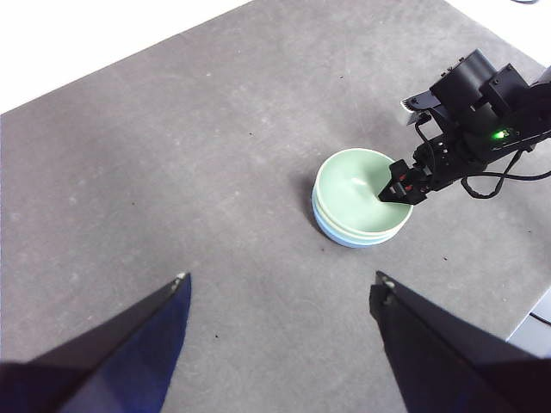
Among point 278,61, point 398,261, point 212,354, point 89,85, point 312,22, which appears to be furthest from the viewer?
point 312,22

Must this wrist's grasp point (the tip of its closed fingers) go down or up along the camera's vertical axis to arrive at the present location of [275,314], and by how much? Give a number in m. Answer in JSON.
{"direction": "down", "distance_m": 0.118}

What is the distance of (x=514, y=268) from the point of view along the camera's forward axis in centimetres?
58.7

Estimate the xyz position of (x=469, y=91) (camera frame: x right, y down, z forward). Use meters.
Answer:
(0.196, -0.121, 0.410)

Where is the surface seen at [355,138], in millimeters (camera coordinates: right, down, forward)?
(131, -122, 693)

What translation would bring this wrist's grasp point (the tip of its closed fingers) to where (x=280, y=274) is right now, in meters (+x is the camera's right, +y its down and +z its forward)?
(-0.002, 0.069, 0.423)

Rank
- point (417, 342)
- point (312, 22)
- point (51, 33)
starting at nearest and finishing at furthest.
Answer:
1. point (417, 342)
2. point (51, 33)
3. point (312, 22)

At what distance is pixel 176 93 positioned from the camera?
28.26 inches

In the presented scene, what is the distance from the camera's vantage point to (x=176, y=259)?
0.559 m

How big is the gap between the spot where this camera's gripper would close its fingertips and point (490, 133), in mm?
374

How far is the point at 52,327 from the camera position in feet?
1.654

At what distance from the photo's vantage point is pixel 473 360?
0.255 feet

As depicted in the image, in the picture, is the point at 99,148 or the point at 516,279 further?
the point at 99,148

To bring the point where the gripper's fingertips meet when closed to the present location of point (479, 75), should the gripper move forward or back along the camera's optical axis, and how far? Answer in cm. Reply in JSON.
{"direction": "forward", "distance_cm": 27.5}

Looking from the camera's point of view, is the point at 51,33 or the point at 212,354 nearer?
the point at 212,354

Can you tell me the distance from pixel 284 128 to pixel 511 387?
652mm

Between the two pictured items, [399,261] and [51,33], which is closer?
[399,261]

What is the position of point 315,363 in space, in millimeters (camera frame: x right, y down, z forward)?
(43, 200, 499)

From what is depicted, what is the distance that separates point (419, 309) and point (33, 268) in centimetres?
58.3

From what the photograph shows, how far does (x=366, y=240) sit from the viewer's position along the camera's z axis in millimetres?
550

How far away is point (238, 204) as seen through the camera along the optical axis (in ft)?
2.004

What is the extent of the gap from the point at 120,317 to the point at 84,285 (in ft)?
1.634

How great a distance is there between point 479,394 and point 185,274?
508 mm

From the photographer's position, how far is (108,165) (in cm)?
63.1

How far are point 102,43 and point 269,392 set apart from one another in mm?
634

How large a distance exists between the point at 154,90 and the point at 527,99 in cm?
58.8

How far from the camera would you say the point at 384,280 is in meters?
0.122
